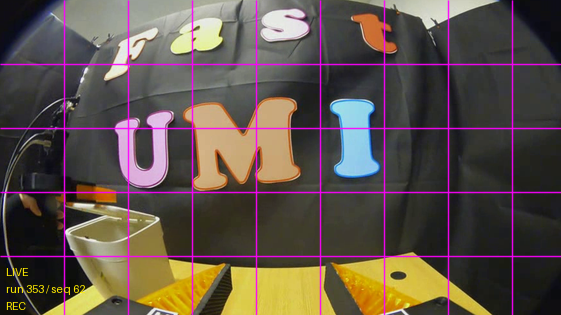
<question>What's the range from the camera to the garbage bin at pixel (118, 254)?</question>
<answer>23.9 cm</answer>
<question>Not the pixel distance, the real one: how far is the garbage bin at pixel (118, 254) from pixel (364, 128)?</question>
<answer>75.2 cm</answer>
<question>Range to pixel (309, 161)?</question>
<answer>66.0 cm</answer>
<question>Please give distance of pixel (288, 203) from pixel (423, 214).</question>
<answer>51.7 cm</answer>
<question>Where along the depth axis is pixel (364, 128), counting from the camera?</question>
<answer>66.5 cm</answer>
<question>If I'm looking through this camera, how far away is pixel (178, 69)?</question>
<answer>70.1 cm</answer>
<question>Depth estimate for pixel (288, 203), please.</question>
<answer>65.5 cm</answer>
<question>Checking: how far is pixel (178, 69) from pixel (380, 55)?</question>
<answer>77.8 cm</answer>
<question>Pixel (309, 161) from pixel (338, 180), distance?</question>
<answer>11.6 cm</answer>
